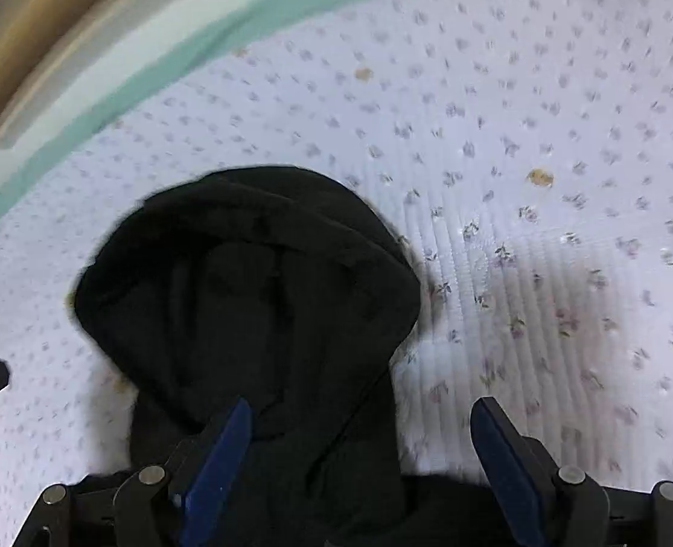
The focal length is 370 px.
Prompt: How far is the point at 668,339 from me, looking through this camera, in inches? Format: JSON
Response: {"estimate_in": 6.4}

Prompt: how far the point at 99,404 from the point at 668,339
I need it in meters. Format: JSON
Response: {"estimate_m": 0.504}

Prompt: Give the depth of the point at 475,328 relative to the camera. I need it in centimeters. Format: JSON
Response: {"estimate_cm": 22.6}

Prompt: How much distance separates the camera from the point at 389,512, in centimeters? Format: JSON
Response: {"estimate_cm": 18.4}

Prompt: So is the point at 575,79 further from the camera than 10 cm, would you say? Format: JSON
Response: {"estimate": true}

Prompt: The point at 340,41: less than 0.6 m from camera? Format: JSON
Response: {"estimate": true}

